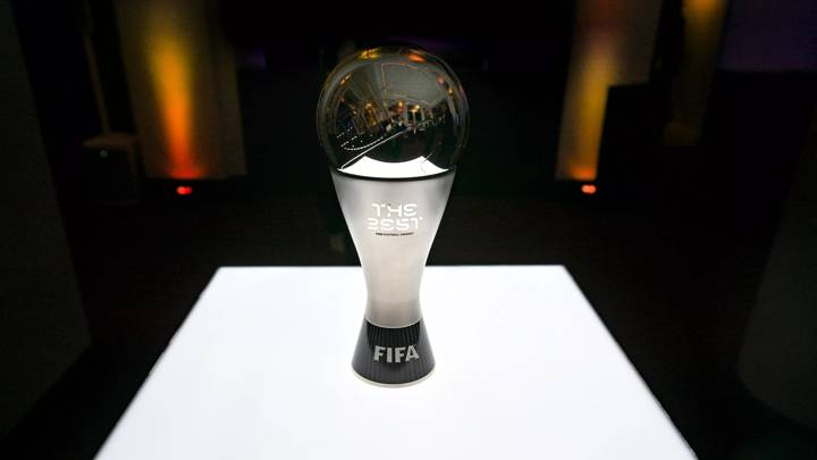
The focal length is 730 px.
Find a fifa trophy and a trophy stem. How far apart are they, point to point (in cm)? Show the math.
Fifa trophy: pixel (392, 190), depth: about 62.8 cm
Trophy stem: pixel (394, 268), depth: about 67.7 cm
Difference across the image: about 7.0 cm
Depth difference = 67.7 - 62.8 = 4.9 cm
Straight-line distance = sqrt(difference across the image^2 + depth difference^2) = sqrt(7.0^2 + 4.9^2) = 8.5 cm
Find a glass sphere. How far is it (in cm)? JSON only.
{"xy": [393, 114], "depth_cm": 63.3}
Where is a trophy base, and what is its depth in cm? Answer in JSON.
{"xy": [393, 354], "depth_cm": 70.8}
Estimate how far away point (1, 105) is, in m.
1.03
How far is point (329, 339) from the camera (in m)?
0.79
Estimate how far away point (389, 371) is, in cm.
71.4
